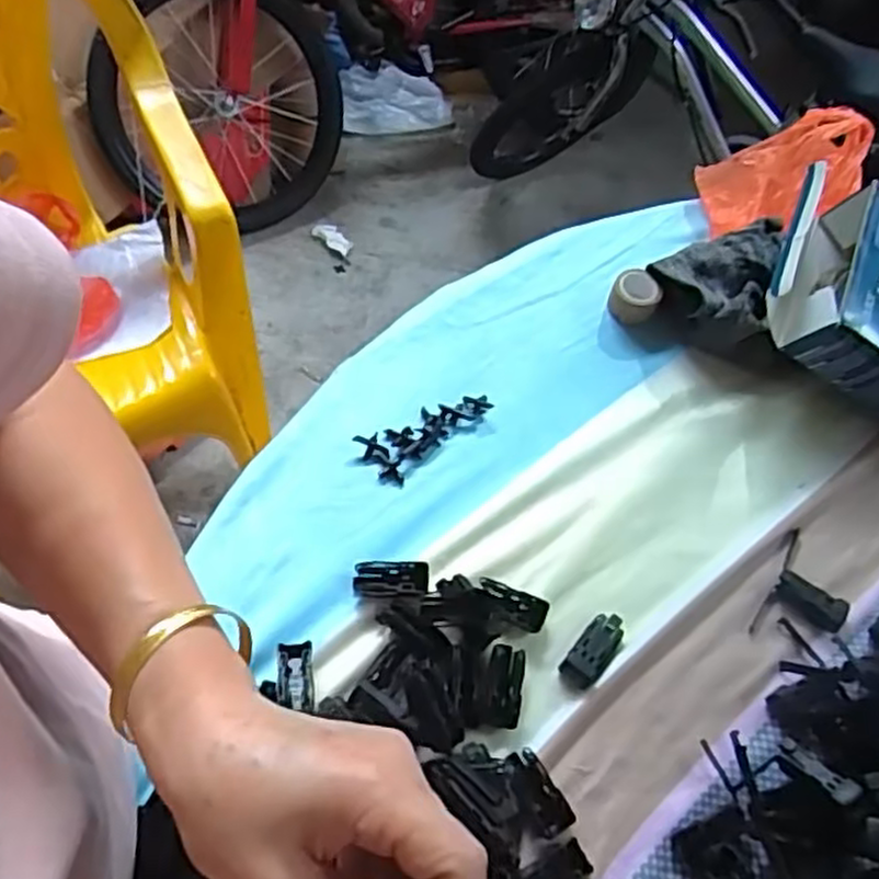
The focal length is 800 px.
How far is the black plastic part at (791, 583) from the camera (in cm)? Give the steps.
Endpoints: (797, 528), (750, 633)
Physical size ≈ 7.5 cm
Apparent size = √((797 - 750)² + (633 - 528)²) = 115 px
Depth = focal length · physical size / apparent size = 800 · 7.5 / 115 = 52.2 cm
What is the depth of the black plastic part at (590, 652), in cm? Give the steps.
Endpoints: (619, 617), (568, 685)
Physical size ≈ 5.3 cm
Apparent size = √((619 - 568)² + (685 - 617)²) = 85 px
Depth = focal length · physical size / apparent size = 800 · 5.3 / 85 = 49.9 cm
